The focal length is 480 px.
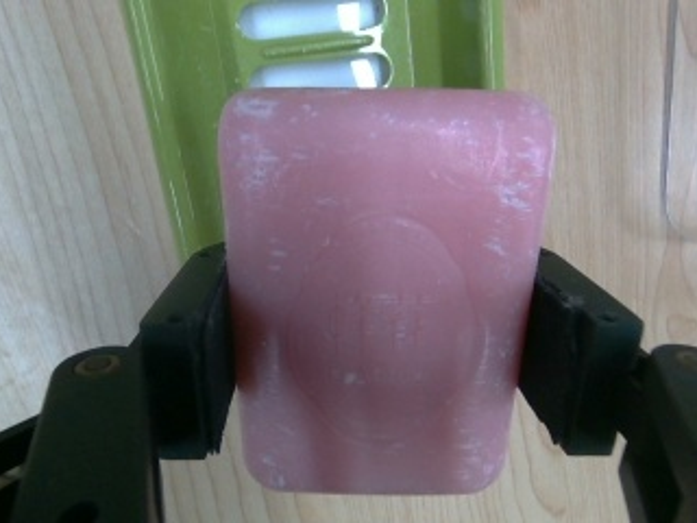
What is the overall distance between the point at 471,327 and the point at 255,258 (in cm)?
3.5

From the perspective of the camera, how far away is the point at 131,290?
158 mm

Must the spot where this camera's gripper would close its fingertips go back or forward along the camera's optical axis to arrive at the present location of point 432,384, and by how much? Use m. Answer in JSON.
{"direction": "back", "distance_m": 0.035}

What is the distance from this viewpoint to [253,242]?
0.234 feet

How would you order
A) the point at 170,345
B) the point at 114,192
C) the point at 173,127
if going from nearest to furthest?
the point at 170,345
the point at 173,127
the point at 114,192

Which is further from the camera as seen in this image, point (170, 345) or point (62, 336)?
point (62, 336)

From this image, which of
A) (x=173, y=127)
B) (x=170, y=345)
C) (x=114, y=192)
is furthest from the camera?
(x=114, y=192)

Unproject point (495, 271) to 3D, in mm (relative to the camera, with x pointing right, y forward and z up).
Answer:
(22, 72, -1)

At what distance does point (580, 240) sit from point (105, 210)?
6.60 inches

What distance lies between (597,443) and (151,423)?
67 millimetres

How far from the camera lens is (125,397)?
0.198 feet

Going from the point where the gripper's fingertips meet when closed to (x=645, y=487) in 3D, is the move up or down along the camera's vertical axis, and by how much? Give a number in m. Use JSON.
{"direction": "down", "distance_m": 0.025}

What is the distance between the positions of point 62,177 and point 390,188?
0.126 meters

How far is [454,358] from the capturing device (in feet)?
0.251

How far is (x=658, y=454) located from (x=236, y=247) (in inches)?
2.60

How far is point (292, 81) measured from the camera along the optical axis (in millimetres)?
135

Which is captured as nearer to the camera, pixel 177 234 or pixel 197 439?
pixel 197 439

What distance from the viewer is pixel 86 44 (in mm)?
140

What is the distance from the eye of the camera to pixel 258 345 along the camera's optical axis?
0.078 meters

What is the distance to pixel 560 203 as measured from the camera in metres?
0.174

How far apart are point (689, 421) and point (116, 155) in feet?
0.508

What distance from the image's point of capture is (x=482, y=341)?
7.6 cm

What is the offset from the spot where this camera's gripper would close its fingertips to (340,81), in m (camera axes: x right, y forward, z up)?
(-0.010, 0.025, 0.059)

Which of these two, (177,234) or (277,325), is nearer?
(277,325)

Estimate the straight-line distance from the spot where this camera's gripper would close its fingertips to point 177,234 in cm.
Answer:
5.4

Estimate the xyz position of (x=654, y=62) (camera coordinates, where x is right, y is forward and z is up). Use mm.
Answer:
(108, 166, 70)

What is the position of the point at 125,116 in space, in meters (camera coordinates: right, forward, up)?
(-0.069, 0.145, 0.045)
